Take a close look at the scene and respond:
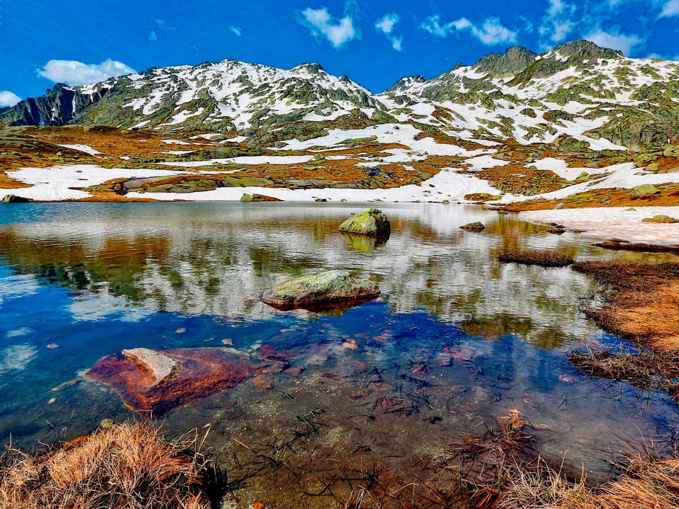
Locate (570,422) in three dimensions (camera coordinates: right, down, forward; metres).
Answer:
(4.32, 3.15, 5.66)

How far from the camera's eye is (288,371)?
24.3ft

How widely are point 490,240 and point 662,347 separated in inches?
892

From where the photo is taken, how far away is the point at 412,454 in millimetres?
4953

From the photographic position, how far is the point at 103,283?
1454cm

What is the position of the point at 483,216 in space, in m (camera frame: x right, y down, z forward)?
(27.68, -7.40, 58.25)

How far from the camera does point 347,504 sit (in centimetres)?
408

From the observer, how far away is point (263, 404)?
20.3 feet

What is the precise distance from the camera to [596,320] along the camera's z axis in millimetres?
10297

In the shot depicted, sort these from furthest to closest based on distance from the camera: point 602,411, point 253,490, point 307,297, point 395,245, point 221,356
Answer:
1. point 395,245
2. point 307,297
3. point 221,356
4. point 602,411
5. point 253,490

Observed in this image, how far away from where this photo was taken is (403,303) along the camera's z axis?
12461mm

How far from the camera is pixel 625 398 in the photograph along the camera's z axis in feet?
20.5

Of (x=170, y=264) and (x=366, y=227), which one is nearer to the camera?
(x=170, y=264)

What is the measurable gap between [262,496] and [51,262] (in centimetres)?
2155

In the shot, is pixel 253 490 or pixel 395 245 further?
pixel 395 245

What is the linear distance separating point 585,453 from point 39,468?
774 centimetres

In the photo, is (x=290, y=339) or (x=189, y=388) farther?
(x=290, y=339)

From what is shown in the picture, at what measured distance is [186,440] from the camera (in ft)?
15.8

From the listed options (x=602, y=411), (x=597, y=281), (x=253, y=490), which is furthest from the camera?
(x=597, y=281)

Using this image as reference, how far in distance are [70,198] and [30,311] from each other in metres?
85.3

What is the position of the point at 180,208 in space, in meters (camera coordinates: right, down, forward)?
(-32.03, -9.20, 60.94)

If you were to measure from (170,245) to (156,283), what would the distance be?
1098 centimetres

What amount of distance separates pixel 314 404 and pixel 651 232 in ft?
138
